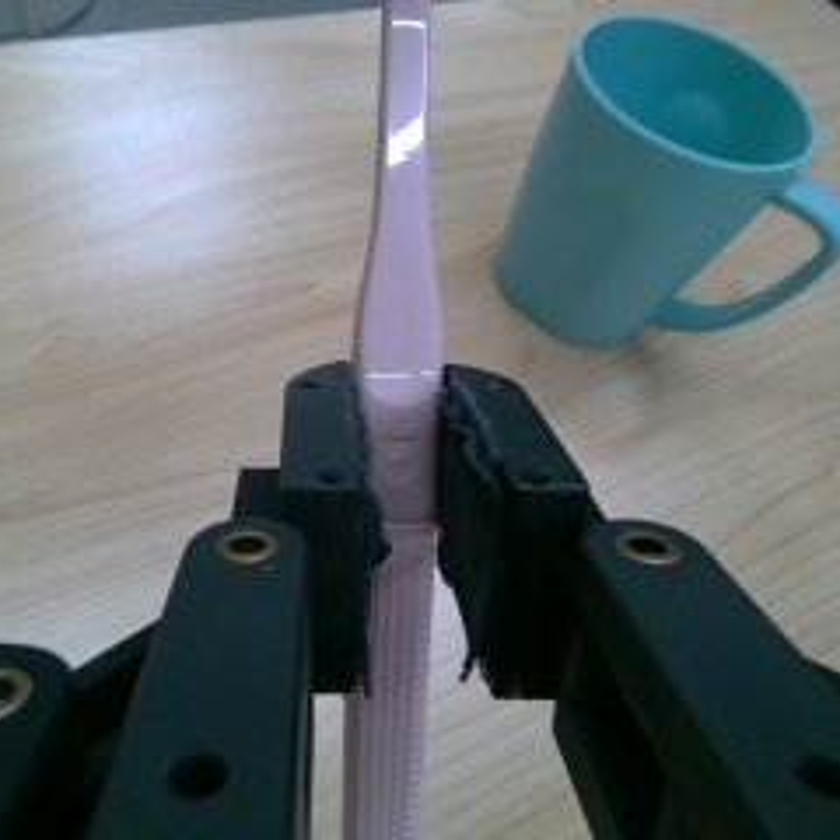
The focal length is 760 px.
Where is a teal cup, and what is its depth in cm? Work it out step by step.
Position in the image: (617, 152)
Edges: (537, 147), (834, 261)
Size in pixels = √((834 − 537)² + (261 − 147)²) = 318 px
Actual size ≈ 10.7 cm
Distance = focal length × actual size / size in pixels = 760 × 10.7 / 318 = 25.6 cm
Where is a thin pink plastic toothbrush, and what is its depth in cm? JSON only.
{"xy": [379, 810], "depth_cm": 10.3}
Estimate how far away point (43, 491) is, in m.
0.245
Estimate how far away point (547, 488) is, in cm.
7.6
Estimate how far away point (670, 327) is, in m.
0.311
